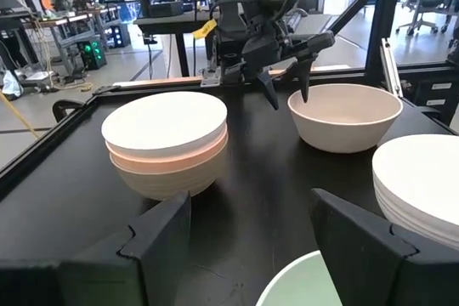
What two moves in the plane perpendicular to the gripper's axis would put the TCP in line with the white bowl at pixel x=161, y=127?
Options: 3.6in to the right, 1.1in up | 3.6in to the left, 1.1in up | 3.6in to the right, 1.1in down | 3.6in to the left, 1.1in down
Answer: 3.6in to the left, 1.1in down
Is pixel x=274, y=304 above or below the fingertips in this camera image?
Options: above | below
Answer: below
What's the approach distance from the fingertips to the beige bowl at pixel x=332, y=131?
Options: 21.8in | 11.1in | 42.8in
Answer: 11.1in
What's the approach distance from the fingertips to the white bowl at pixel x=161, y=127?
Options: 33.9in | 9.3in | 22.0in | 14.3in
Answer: 9.3in
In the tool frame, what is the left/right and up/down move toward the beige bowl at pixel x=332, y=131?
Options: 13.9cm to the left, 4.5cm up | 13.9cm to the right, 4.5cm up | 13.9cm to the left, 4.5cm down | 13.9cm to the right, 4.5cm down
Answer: 13.9cm to the right, 4.5cm down
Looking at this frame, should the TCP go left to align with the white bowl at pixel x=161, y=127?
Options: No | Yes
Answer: Yes
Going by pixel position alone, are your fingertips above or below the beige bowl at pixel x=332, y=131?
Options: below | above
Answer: below
